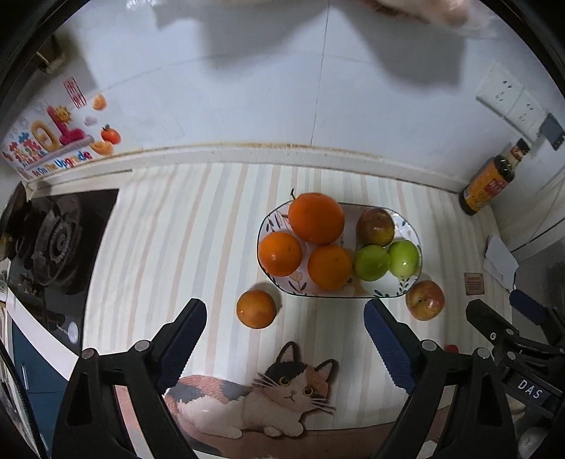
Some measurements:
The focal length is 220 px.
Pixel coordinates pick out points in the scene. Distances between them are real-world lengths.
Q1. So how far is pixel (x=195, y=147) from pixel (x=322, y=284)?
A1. 13.8 in

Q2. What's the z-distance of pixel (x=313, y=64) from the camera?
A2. 8.7 in

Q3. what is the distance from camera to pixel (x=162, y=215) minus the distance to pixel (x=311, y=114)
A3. 2.3 in

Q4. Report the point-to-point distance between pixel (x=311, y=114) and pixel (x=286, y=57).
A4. 4.4 in

